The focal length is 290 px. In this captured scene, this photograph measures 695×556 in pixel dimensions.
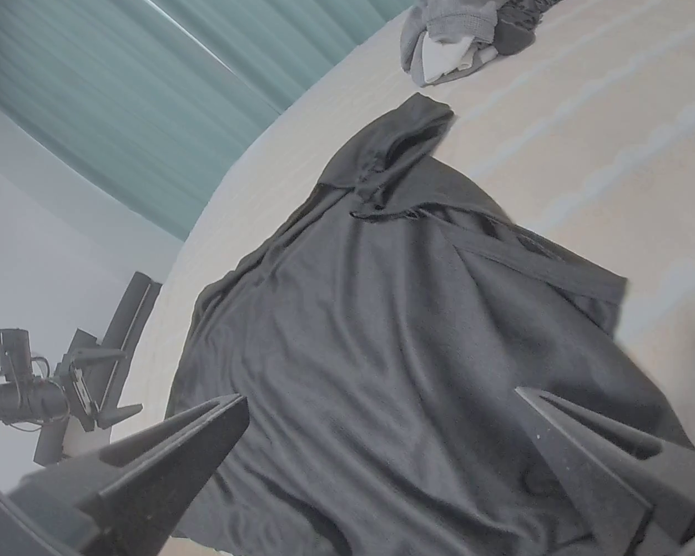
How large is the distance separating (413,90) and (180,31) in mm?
1647

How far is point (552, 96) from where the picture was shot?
17.5 centimetres

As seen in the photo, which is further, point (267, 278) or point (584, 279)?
point (267, 278)

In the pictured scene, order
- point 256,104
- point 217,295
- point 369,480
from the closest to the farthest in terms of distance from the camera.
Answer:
point 369,480, point 217,295, point 256,104

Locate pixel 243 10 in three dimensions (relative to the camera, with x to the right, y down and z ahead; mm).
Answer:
(-552, -1312, 1045)

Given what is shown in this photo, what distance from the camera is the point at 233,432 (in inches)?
3.48

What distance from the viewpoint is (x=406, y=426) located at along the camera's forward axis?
14.7 centimetres

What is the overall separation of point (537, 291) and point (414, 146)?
197mm

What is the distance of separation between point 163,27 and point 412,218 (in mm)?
1899

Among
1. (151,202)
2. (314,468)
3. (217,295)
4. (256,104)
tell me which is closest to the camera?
(314,468)

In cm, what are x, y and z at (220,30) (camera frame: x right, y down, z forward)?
(-69.7, -126.6, 112.7)

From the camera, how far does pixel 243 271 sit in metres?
0.427

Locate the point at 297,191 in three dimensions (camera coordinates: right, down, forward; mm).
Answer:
(-85, -142, 463)

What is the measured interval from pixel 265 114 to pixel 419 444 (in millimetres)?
1830

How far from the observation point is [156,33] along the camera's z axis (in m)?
1.104

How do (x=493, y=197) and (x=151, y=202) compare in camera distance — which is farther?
(x=151, y=202)

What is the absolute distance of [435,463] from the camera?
125mm

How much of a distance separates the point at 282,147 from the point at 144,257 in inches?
85.28

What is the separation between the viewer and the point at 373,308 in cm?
20.9

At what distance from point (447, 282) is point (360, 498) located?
136 mm

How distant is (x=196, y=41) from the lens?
116.3cm

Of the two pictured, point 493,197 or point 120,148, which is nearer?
point 493,197

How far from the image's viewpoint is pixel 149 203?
214.9 cm
